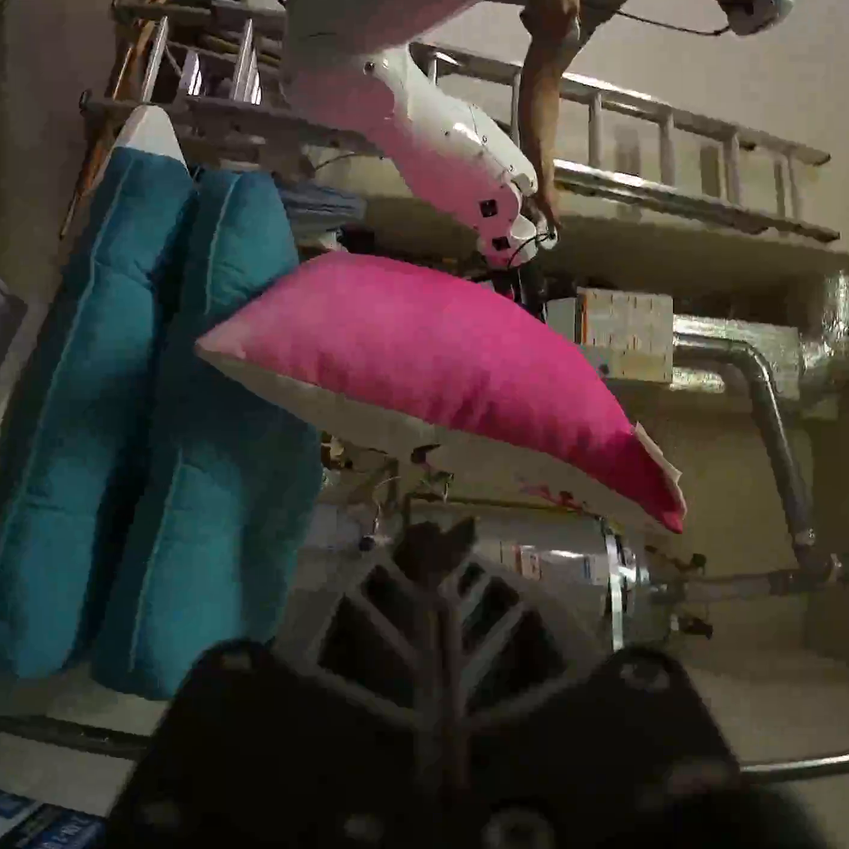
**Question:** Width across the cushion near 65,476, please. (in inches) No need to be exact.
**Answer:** 4 in

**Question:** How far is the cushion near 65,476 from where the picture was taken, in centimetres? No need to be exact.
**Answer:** The depth is 43 cm.

